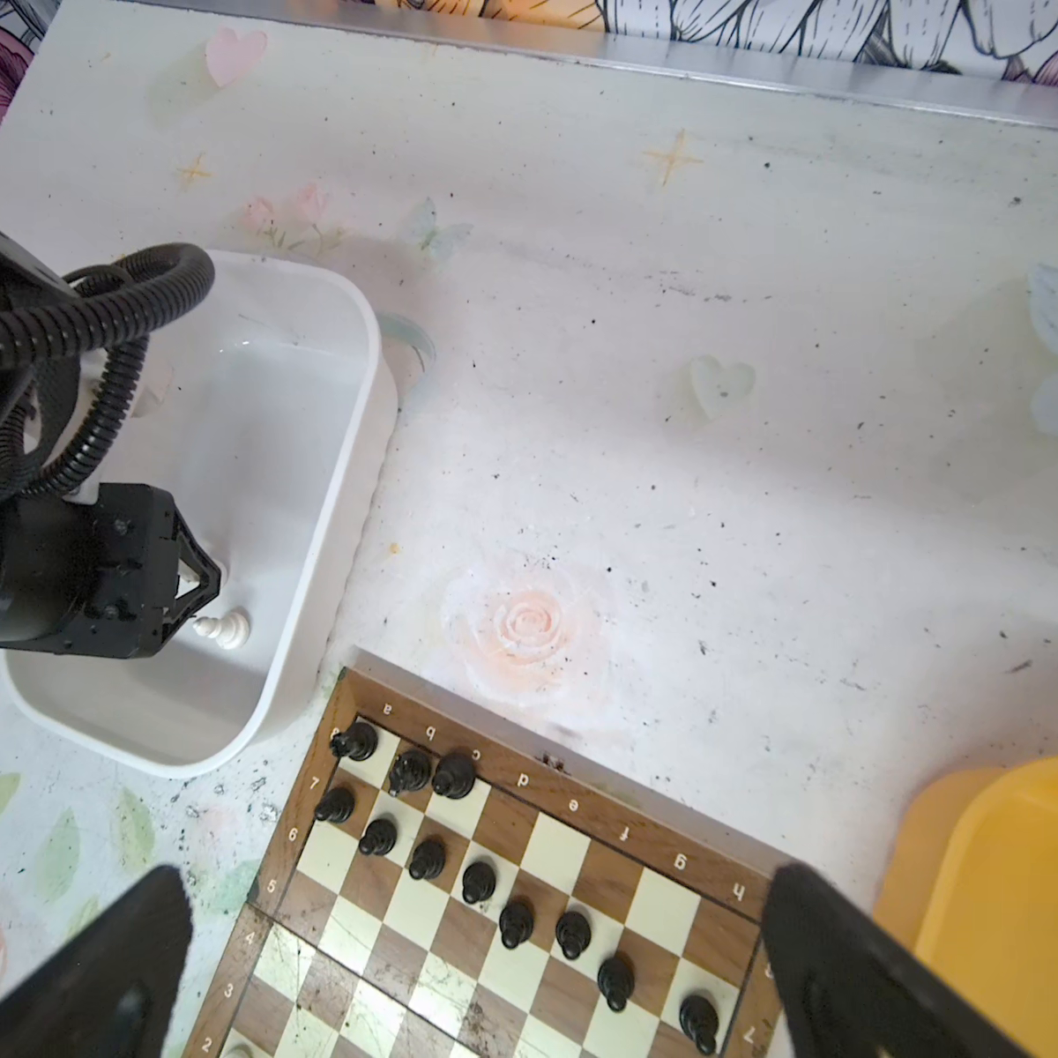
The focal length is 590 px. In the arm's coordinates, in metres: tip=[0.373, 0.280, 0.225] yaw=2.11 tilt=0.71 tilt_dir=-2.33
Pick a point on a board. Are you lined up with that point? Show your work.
Board: pixel (571, 812)
Going straight down, the gripper lands at: (567, 757)
Offset right in the image ≈ 0.002 m
Offset up in the image ≈ -0.022 m
Image right, in the arm's axes = (cos(yaw), sin(yaw)) = (cos(2.11), sin(2.11)) = (-0.513, 0.858)
Image up, in the arm's axes = (-sin(yaw), cos(yaw)) = (-0.858, -0.513)
Move = offset right · image right + offset up · image up = 0.002 · (-0.513, 0.858) + (-0.022) · (-0.858, -0.513) = (0.018, 0.013) m
New position = tip + move = (0.373, 0.280) + (0.018, 0.013) = (0.391, 0.293) m
Length of the move = √(0.018² + 0.013²) = 0.022 m
Lined up (within 0.02 m)? 0.022 ≥ 0.02, so no
